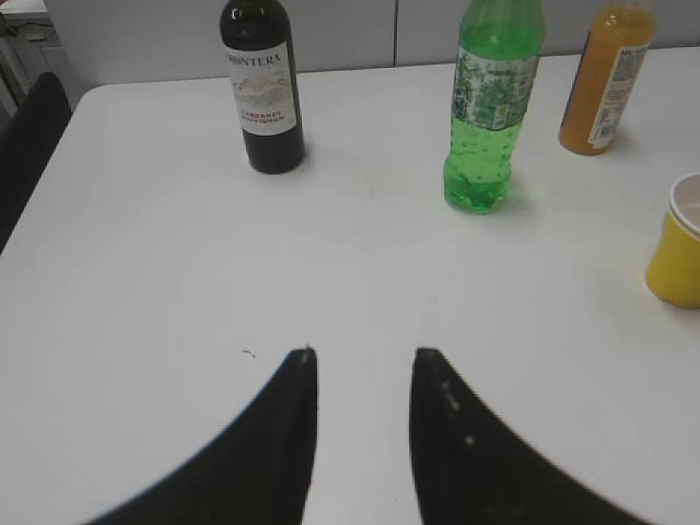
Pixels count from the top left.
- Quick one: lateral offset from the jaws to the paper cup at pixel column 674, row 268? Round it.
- Right 9 inches.
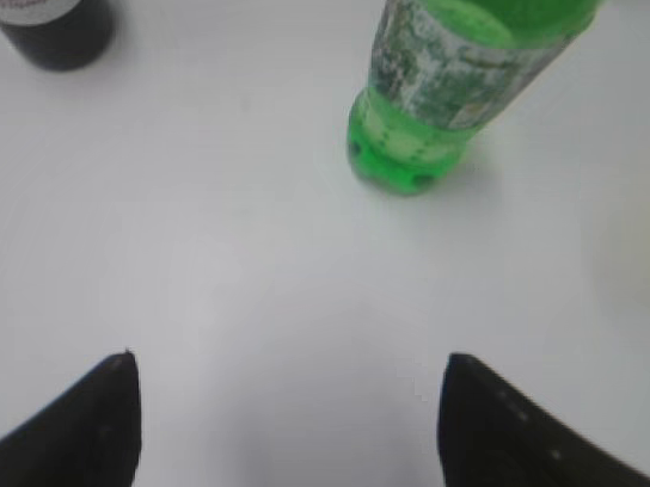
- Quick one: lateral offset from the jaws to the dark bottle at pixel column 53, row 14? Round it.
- Left 5 inches.
